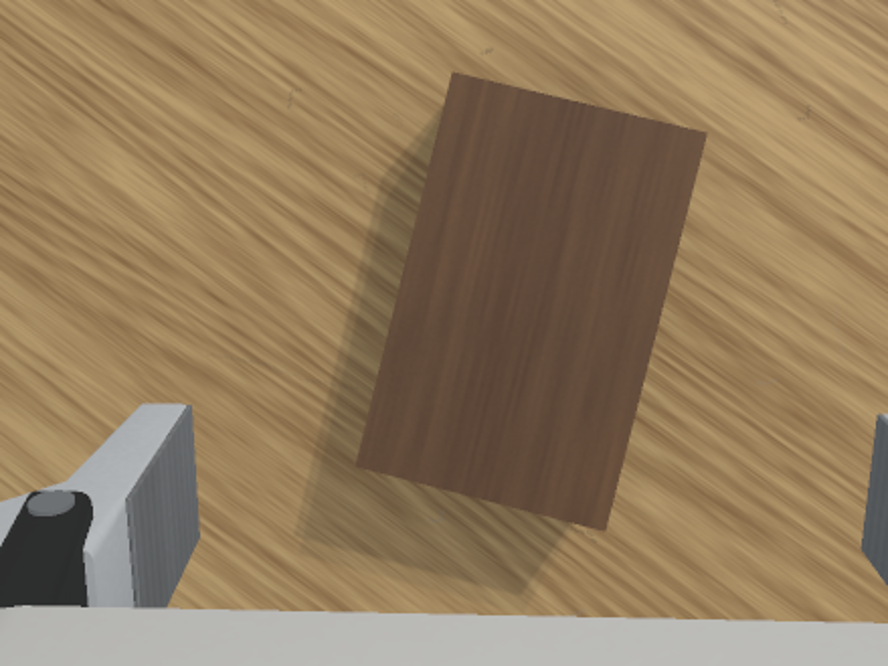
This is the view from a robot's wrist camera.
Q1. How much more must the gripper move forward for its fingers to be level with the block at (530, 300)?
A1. 39mm

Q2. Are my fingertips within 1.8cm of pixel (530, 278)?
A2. No

